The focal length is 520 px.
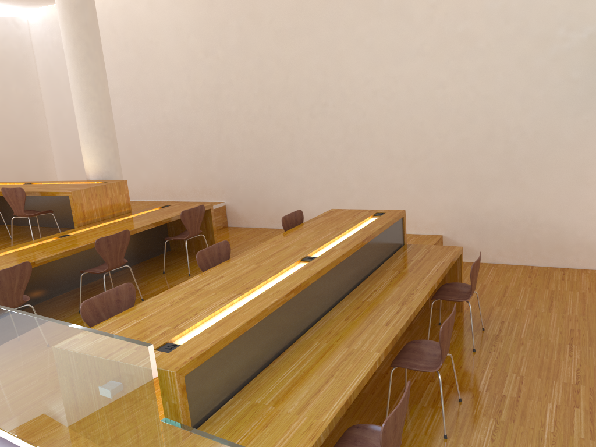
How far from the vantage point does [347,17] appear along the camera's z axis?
20.0 feet

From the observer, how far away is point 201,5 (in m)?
7.00

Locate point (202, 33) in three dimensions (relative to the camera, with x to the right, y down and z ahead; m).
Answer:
(-1.31, -2.61, 7.10)

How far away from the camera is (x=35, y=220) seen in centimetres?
690

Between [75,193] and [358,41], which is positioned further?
[358,41]

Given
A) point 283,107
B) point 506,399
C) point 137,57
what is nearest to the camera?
point 506,399

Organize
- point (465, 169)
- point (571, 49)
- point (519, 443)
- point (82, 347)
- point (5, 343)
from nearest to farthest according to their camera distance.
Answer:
point (82, 347) < point (5, 343) < point (519, 443) < point (571, 49) < point (465, 169)

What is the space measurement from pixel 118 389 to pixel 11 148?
7727 millimetres

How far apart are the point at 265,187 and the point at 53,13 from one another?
4687 millimetres

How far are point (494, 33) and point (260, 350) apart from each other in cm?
440

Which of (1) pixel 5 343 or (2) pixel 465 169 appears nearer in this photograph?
(1) pixel 5 343

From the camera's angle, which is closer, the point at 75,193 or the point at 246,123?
the point at 75,193

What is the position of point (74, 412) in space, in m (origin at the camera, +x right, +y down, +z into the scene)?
(-1.04, 0.88, 2.40)

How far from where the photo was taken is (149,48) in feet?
24.9

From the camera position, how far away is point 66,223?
21.7 feet

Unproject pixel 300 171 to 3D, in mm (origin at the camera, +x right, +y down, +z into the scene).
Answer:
(35, -693, 6871)

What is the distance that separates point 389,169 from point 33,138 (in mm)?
6244

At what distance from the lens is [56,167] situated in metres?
9.21

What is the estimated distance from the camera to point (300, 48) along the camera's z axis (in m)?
6.47

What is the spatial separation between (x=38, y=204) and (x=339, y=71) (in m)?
4.25

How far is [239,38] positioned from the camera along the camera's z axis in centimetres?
684

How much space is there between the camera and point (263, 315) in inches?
106

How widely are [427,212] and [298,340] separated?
11.8 feet
